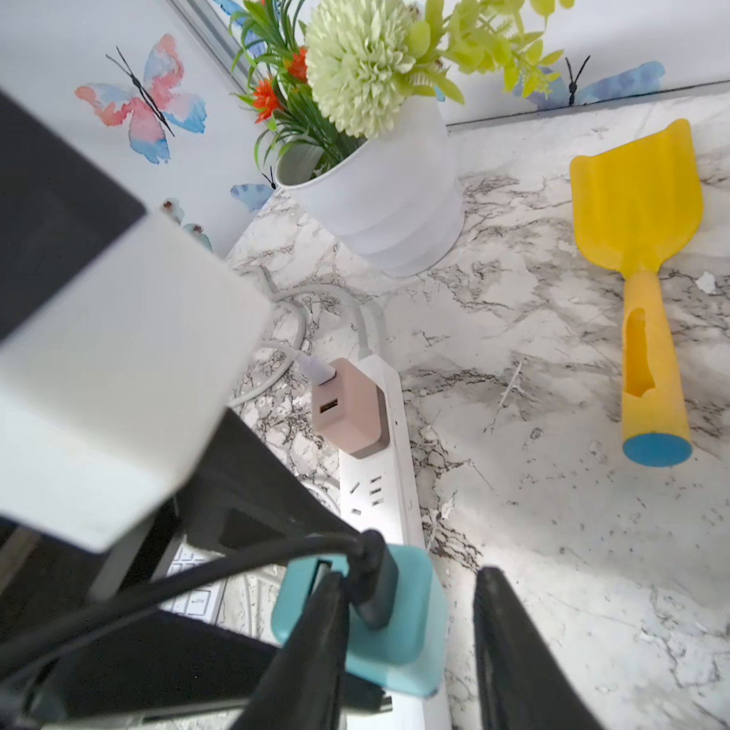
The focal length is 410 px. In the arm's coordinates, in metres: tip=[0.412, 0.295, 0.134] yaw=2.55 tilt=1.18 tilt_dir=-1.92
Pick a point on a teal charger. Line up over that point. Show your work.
Teal charger: at (400, 626)
Going straight down, the gripper lands at: (402, 595)
Offset right in the image ≈ -0.004 m
Offset up in the image ≈ -0.004 m
Image right, in the arm's axes = (cos(yaw), sin(yaw)) = (cos(2.55), sin(2.55)) = (-0.830, 0.558)
Image up, in the arm's axes = (-sin(yaw), cos(yaw)) = (-0.558, -0.830)
Move = offset right × image right + offset up × image up = -0.004 × (-0.830, 0.558) + (-0.004) × (-0.558, -0.830) = (0.006, 0.001) m
Goal = tip + move = (0.412, 0.295) + (0.006, 0.001) = (0.418, 0.296) m
Length of the move = √(0.006² + 0.001²) = 0.006 m
Already lined up (within 0.02 m)? 0.006 < 0.02, so yes
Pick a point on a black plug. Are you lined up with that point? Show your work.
Black plug: at (376, 583)
Going straight down, the gripper lands at: (402, 595)
Offset right in the image ≈ -0.004 m
Offset up in the image ≈ 0.003 m
Image right, in the arm's axes = (cos(yaw), sin(yaw)) = (cos(2.55), sin(2.55)) = (-0.830, 0.558)
Image up, in the arm's axes = (-sin(yaw), cos(yaw)) = (-0.558, -0.830)
Move = offset right × image right + offset up × image up = -0.004 × (-0.830, 0.558) + 0.003 × (-0.558, -0.830) = (0.002, -0.005) m
Goal = tip + move = (0.412, 0.295) + (0.002, -0.005) = (0.414, 0.290) m
Length of the move = √(0.002² + (-0.005)²) = 0.005 m
Lined up (within 0.02 m)? 0.005 < 0.02, so yes
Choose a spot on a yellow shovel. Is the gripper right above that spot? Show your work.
Yellow shovel: at (641, 253)
Going straight down, the gripper lands at: (402, 595)
Offset right in the image ≈ 0.096 m
Offset up in the image ≈ 0.179 m
Image right, in the arm's axes = (cos(yaw), sin(yaw)) = (cos(2.55), sin(2.55)) = (-0.830, 0.558)
Image up, in the arm's axes = (-sin(yaw), cos(yaw)) = (-0.558, -0.830)
Move = offset right × image right + offset up × image up = 0.096 × (-0.830, 0.558) + 0.179 × (-0.558, -0.830) = (-0.180, -0.095) m
Goal = tip + move = (0.412, 0.295) + (-0.180, -0.095) = (0.232, 0.200) m
Length of the move = √((-0.180)² + (-0.095)²) = 0.204 m
Lined up (within 0.02 m)? 0.204 ≥ 0.02, so no
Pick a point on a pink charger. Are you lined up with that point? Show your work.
Pink charger: at (347, 406)
Going straight down, the gripper lands at: (402, 595)
Offset right in the image ≈ -0.068 m
Offset up in the image ≈ 0.100 m
Image right, in the arm's axes = (cos(yaw), sin(yaw)) = (cos(2.55), sin(2.55)) = (-0.830, 0.558)
Image up, in the arm's axes = (-sin(yaw), cos(yaw)) = (-0.558, -0.830)
Move = offset right × image right + offset up × image up = -0.068 × (-0.830, 0.558) + 0.100 × (-0.558, -0.830) = (0.001, -0.121) m
Goal = tip + move = (0.412, 0.295) + (0.001, -0.121) = (0.413, 0.174) m
Length of the move = √(0.001² + (-0.121)²) = 0.121 m
Lined up (within 0.02 m)? 0.121 ≥ 0.02, so no
